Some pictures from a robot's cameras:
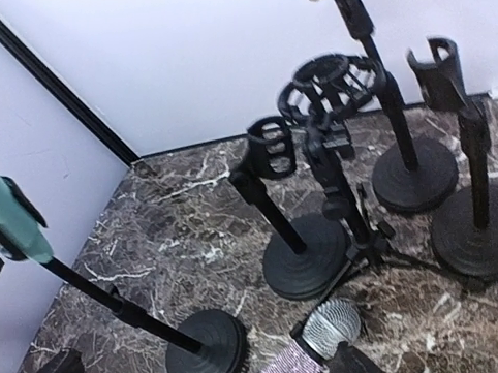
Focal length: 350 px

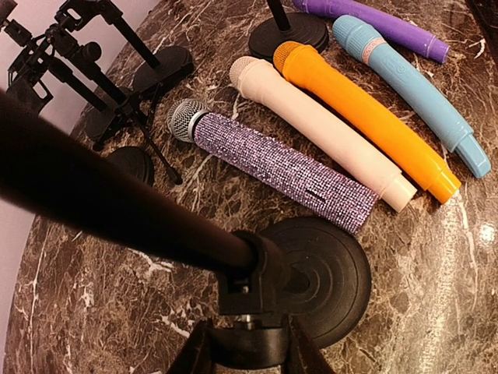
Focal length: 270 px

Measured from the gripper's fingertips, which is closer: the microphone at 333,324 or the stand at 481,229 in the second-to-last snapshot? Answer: microphone
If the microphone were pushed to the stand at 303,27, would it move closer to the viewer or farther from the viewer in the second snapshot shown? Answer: farther
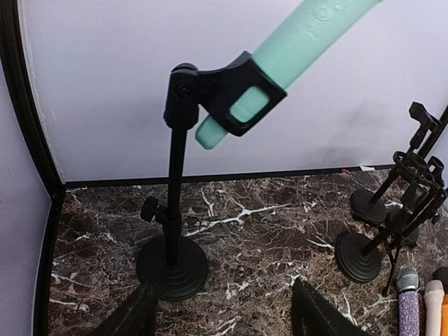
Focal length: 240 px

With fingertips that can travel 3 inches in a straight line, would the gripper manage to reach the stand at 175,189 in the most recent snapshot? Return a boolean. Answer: false
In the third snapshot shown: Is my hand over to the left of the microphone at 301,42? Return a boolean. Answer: true
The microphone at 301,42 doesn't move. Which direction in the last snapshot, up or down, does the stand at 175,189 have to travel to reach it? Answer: up
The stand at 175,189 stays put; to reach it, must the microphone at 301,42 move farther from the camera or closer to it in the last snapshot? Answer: farther
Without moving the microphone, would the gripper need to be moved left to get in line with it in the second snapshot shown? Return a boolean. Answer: false
